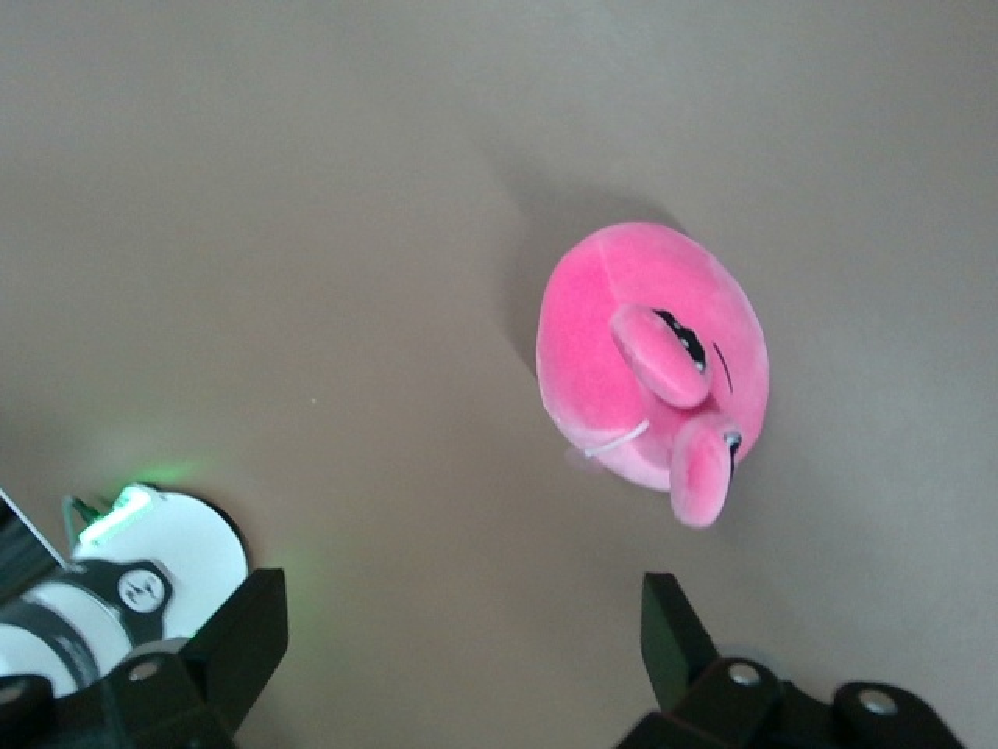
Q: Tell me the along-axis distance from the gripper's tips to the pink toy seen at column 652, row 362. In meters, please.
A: Approximately 0.133 meters.
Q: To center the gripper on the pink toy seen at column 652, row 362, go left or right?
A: I'd say right.
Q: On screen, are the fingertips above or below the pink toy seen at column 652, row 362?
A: The fingertips appear below the pink toy seen at column 652, row 362 in the image.
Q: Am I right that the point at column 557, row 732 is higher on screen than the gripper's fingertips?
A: No.
